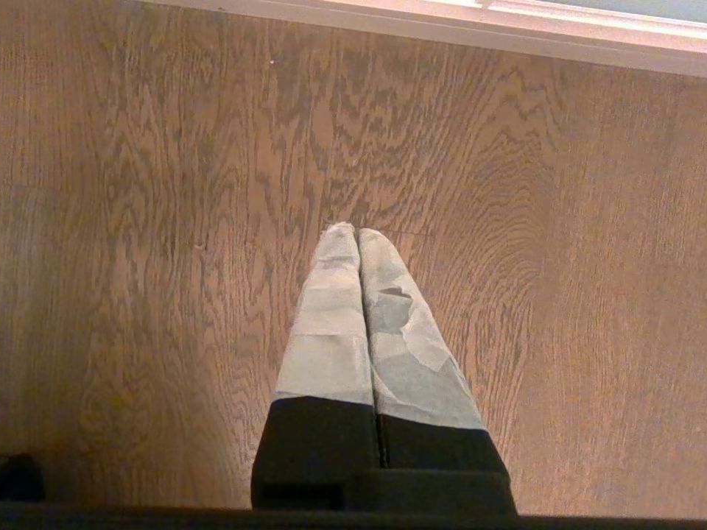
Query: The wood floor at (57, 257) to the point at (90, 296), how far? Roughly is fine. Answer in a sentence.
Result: Going straight from the wood floor at (57, 257) to the point at (90, 296) covers 6 cm.
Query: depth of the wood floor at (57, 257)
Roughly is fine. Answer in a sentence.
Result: The wood floor at (57, 257) has a depth from the camera of 55 cm.
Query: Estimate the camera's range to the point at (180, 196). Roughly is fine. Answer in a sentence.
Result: The camera is separated from the point at (180, 196) by 56 cm.
